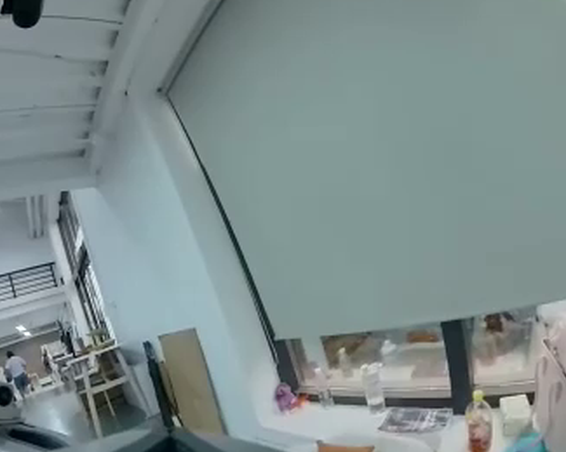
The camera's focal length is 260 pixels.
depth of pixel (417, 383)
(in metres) Roughly 1.136 metres.
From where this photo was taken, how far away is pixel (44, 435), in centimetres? Close to 10.0 centimetres.
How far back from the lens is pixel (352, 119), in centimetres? Somewhere near 109.0 centimetres.
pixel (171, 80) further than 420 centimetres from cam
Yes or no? no
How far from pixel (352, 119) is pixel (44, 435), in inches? Roughly 48.4 inches in a straight line.
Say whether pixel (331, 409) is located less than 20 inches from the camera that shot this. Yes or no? no
